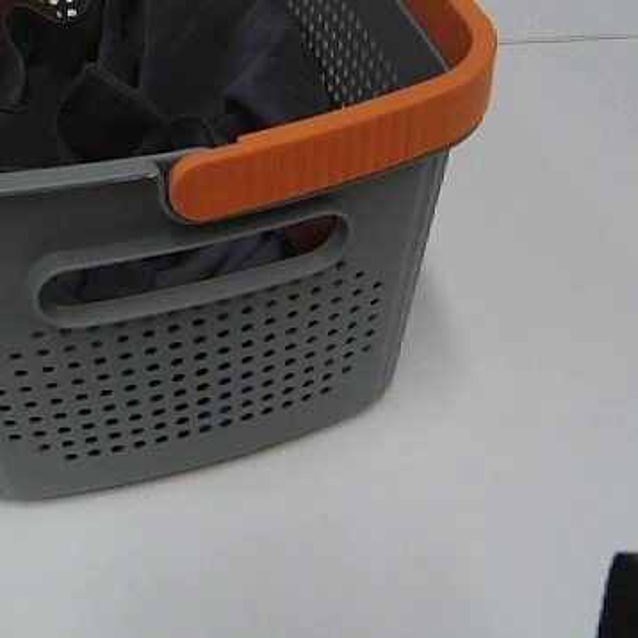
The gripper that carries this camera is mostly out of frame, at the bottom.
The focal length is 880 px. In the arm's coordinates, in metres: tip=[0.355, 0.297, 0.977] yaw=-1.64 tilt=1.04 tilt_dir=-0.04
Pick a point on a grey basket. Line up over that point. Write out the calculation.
Grey basket: pixel (205, 375)
Going straight down, the gripper lands: below the image
Gap right in the image ≈ -0.023 m
Gap up in the image ≈ 0.188 m
Image right, in the arm's axes = (cos(yaw), sin(yaw)) = (cos(-1.64), sin(-1.64)) = (-0.069, -0.998)
Image up, in the arm's axes = (-sin(yaw), cos(yaw)) = (0.998, -0.069)
Move = gap right × image right + gap up × image up = -0.023 × (-0.069, -0.998) + 0.188 × (0.998, -0.069) = (0.189, 0.010) m
Goal = tip + move = (0.355, 0.297) + (0.189, 0.010) = (0.544, 0.307) m
Distance to move = √(0.189² + 0.010²) = 0.189 m
Lined up to begin with (within 0.02 m)? 0.189 ≥ 0.02, so no
